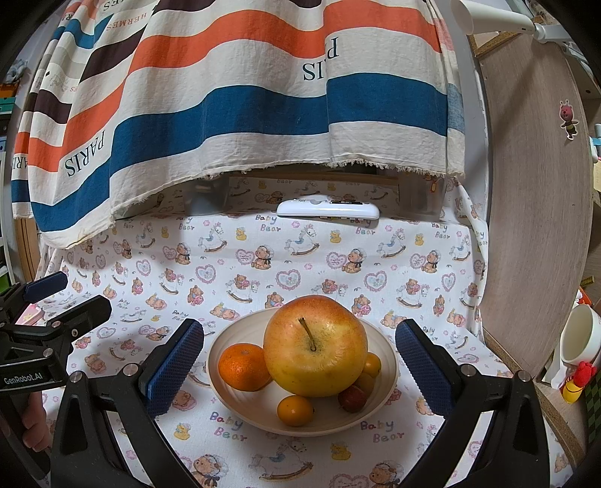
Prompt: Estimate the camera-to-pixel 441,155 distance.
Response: 0.231 m.

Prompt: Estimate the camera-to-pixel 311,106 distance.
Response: 0.309 m.

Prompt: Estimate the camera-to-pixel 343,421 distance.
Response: 0.153 m.

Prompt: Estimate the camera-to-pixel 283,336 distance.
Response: 0.166 m.

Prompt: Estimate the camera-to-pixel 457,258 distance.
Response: 0.317 m.

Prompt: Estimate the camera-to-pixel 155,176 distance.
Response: 0.246 m.

